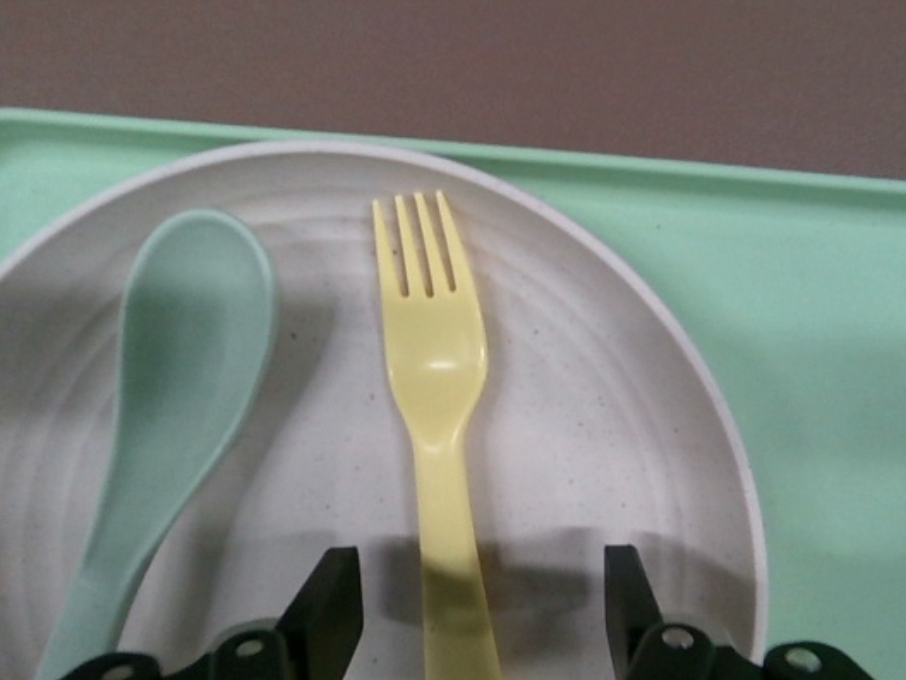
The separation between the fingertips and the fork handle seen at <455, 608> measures 0.4 inches.
